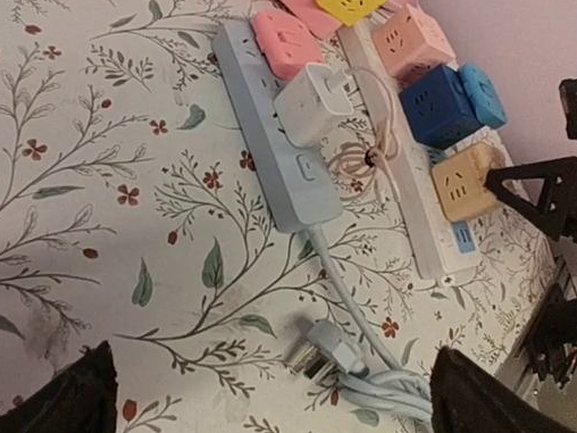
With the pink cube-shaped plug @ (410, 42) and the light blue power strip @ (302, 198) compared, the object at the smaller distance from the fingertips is the light blue power strip.
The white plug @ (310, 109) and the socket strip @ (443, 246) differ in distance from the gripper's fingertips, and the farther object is the socket strip.
